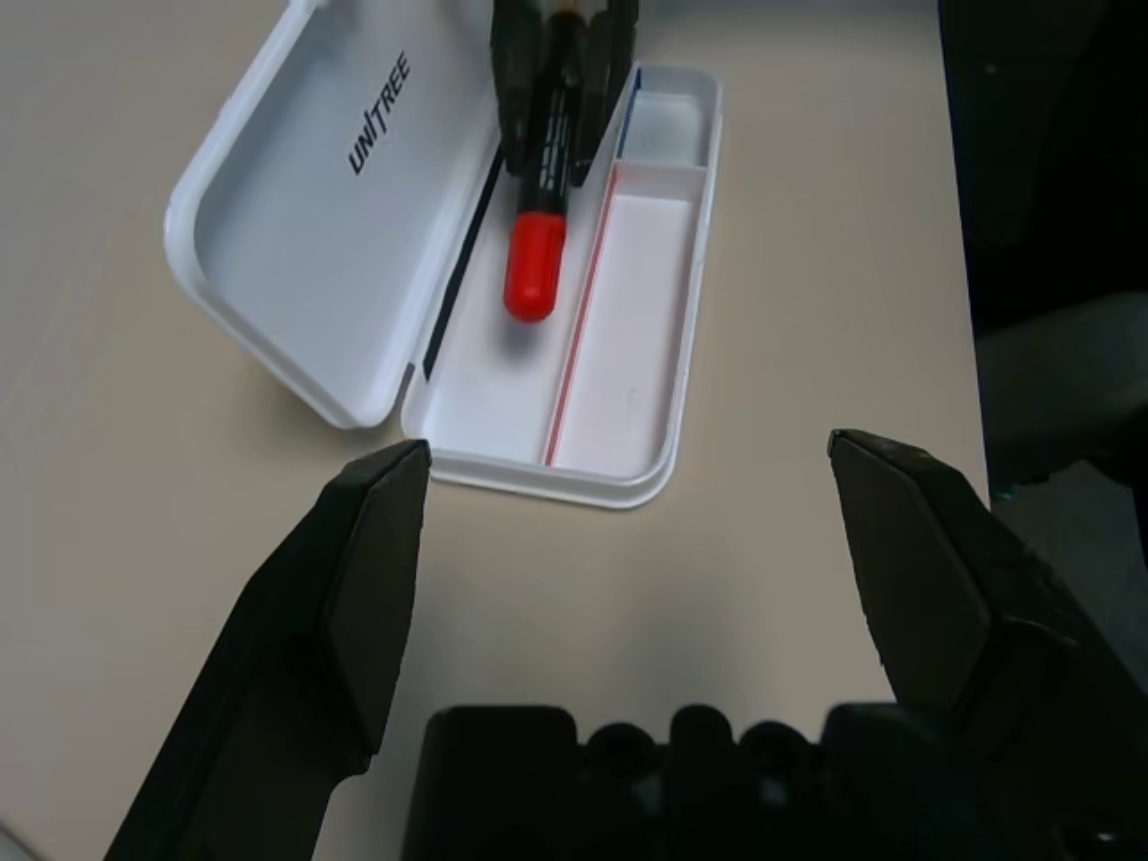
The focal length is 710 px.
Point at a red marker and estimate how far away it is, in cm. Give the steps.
Position in the image: (544, 196)
Opposite edges: (525, 164), (569, 170)
Size in pixels = √((569 - 525)² + (170 - 164)²) = 44 px
Real size ≈ 1.5 cm
Distance from the camera = focal length · real size / size in pixels = 710 · 1.5 / 44 = 24.2 cm
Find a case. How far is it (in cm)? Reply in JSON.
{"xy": [341, 214], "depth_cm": 20.3}
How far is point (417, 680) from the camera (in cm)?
19.3
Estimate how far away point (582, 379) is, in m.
0.237
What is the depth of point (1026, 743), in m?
0.075
